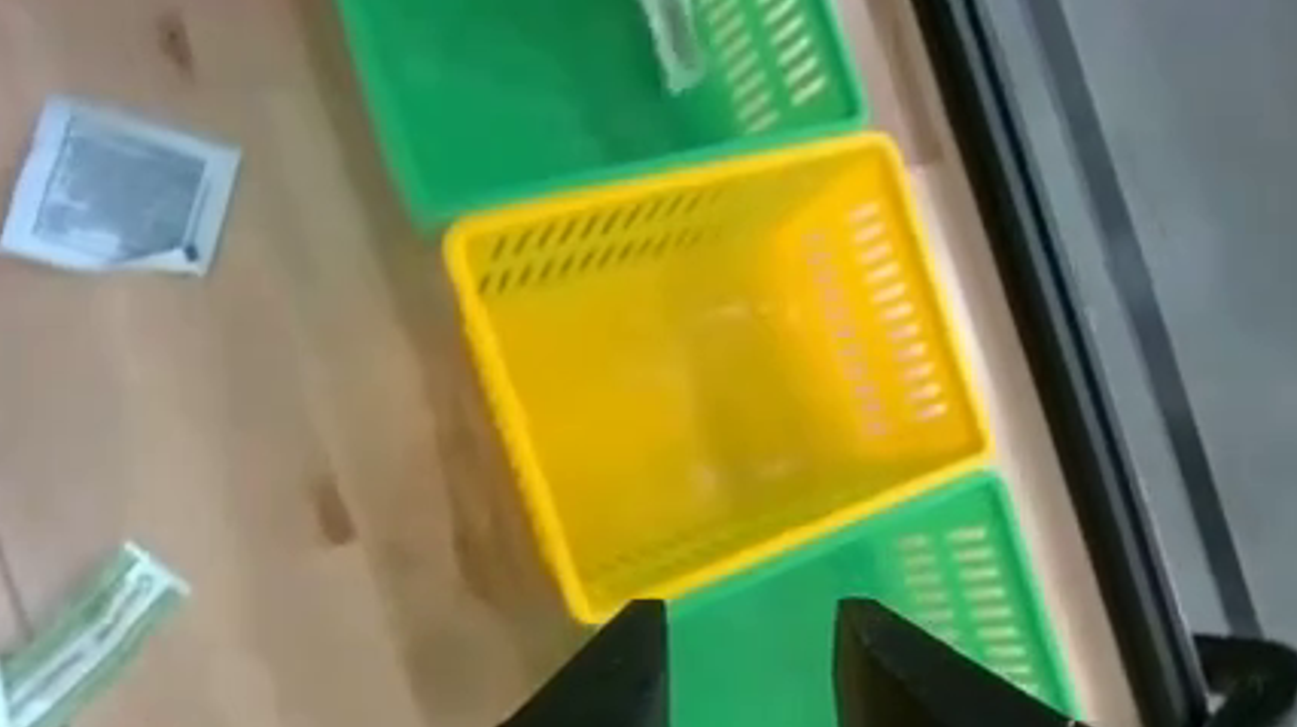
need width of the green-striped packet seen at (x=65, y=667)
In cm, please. 2.2
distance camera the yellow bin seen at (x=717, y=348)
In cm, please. 34.6
